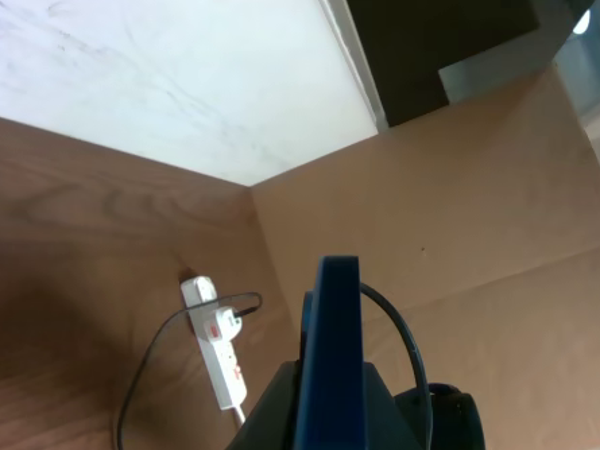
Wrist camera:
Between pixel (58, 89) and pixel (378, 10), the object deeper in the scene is pixel (378, 10).
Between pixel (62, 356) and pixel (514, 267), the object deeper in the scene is pixel (514, 267).
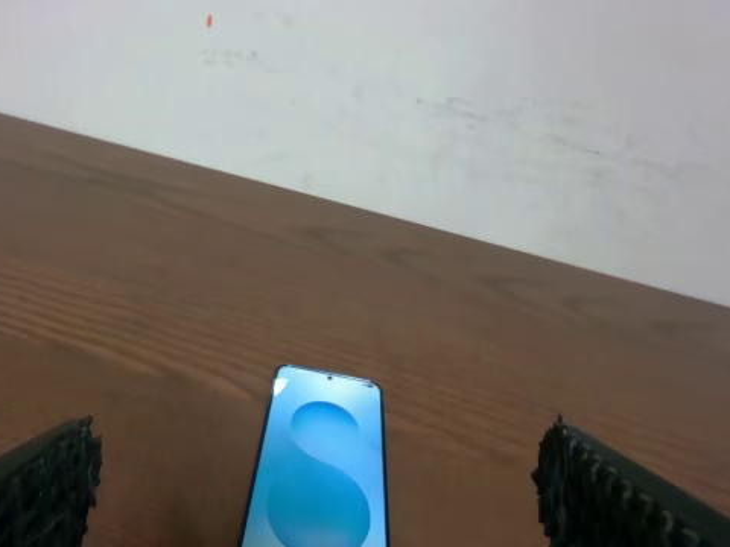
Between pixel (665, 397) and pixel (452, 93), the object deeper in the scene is pixel (452, 93).
